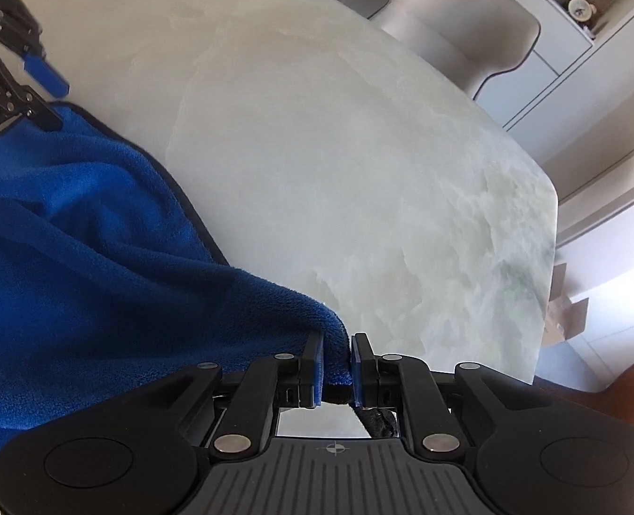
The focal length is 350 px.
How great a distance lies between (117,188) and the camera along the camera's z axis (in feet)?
0.67

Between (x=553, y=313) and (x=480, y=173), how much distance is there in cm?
96.4

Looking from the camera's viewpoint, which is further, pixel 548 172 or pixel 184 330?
pixel 548 172

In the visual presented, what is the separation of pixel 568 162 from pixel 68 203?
1.43m

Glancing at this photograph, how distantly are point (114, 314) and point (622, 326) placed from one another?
1.95m

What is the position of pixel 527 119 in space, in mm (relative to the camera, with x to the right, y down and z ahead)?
(750, -503, 1036)

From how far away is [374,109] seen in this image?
358 mm

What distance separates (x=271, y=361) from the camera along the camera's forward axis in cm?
9.5

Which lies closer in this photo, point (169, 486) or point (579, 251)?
point (169, 486)

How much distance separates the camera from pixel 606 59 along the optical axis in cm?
69.8

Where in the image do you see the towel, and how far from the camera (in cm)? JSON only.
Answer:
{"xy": [77, 251], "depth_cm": 15.3}

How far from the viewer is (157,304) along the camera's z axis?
0.538 feet

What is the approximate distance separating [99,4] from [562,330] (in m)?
1.50

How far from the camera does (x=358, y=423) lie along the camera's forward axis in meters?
0.22

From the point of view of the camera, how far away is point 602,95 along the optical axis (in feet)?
2.58

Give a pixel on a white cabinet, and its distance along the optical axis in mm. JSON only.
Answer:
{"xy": [567, 39], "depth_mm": 745}

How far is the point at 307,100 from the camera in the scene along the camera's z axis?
325 mm

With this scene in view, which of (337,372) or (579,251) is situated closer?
(337,372)

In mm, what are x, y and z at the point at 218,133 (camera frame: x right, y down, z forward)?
(-82, -101, 270)
